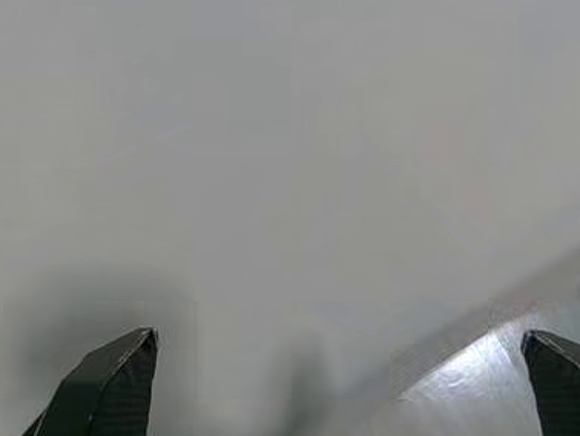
Input: Is the spot at pixel 86,392 less than 2 in away from where the picture was taken? (yes/no)
Output: No.
Input: distance camera the spot at pixel 559,401
Roughly is fine. Tell me briefly.
Output: Close to 4 in.
Input: Which is the more distant of the spot at pixel 293,366 and the spot at pixel 135,419? Answer in a sentence.
Output: The spot at pixel 293,366 is further away.
Input: Distance, the spot at pixel 86,392 to the spot at pixel 559,401? Roughly is fine. Tell me briefly.
Output: 3 in or so.
